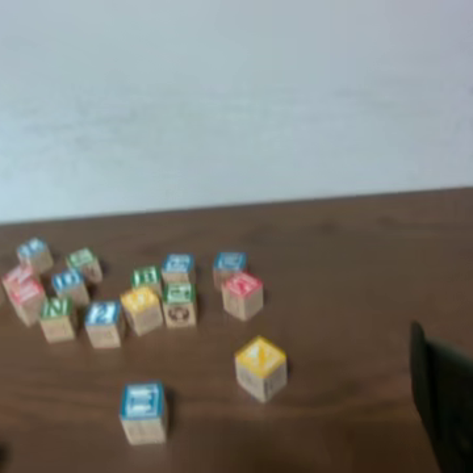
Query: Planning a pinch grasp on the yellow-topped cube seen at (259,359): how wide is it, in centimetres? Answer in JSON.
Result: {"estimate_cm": 4.4}
